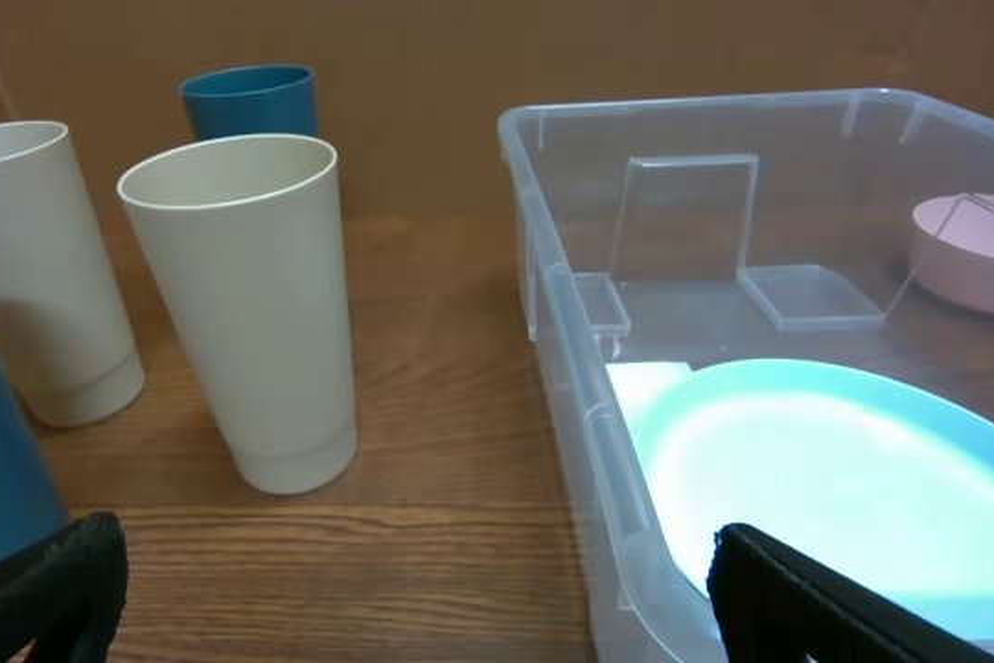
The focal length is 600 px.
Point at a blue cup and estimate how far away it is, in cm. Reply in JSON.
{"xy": [251, 100], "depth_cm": 37.0}
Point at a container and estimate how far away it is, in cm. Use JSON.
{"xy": [713, 210], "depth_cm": 43.1}
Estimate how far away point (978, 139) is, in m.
0.351
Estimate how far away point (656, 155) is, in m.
0.419
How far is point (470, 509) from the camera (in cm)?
30.0
